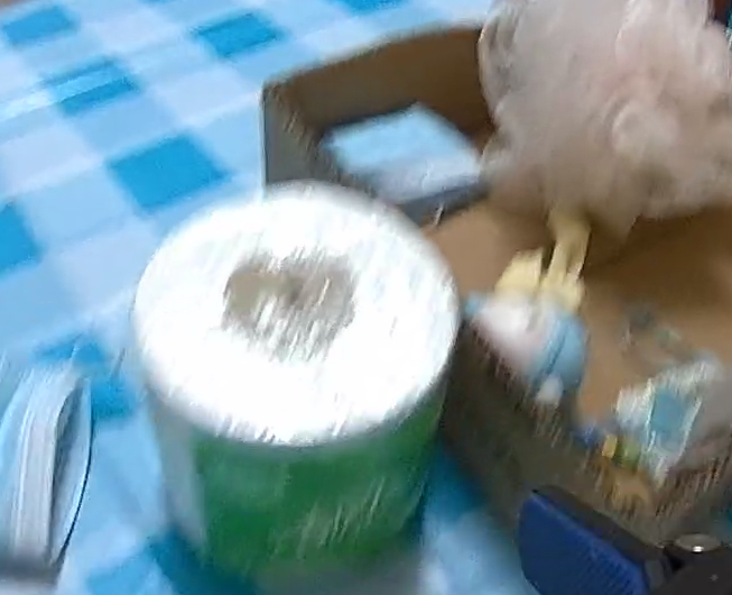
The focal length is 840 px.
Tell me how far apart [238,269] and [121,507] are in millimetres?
115

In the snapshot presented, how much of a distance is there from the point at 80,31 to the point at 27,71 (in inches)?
2.30

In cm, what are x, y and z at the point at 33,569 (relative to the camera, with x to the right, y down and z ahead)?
(-12.3, 10.3, 28.5)

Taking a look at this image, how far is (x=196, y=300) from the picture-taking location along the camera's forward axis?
0.249 m

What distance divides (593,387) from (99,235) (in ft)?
0.829

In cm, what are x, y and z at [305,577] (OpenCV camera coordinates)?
(-2.0, 9.9, 28.4)

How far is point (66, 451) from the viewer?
310 millimetres

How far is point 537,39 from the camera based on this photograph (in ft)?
1.140

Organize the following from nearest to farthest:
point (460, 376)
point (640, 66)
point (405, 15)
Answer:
point (460, 376) → point (640, 66) → point (405, 15)

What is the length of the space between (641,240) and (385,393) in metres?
0.226

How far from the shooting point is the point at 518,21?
0.352 meters

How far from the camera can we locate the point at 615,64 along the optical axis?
341 mm

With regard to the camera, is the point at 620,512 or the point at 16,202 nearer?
the point at 620,512

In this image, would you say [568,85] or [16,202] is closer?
[568,85]

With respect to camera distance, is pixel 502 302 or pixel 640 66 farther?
pixel 640 66

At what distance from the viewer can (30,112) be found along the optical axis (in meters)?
0.488

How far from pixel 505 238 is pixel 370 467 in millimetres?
189

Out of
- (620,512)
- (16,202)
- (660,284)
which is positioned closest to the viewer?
(620,512)

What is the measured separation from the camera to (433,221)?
40.3 centimetres

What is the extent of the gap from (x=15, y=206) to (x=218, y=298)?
0.764 feet

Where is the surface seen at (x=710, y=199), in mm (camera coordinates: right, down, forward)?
(154, -43, 348)

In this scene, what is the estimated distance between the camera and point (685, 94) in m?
0.340

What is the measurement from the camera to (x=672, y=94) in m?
0.340
